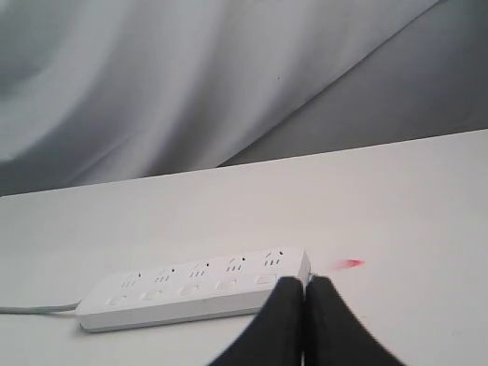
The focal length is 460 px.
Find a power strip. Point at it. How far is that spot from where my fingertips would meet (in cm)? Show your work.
Where the fingertips would meet: at (303, 333), depth ~ 12.0 cm
Power strip: at (222, 287), depth ~ 44.1 cm
Forward = object depth - fingertip depth = 44.1 - 12.0 = 32.1 cm
Right of the fingertips ~ -7.4 cm
Down from the fingertips ~ 4.5 cm
Straight-line distance = sqrt(forward**2 + right**2 + down**2) = sqrt(32.1**2 + (-7.4)**2 + 4.5**2) = 33.2 cm
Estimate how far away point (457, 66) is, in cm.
78.1
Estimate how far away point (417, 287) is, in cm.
40.1
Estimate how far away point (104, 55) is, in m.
0.95
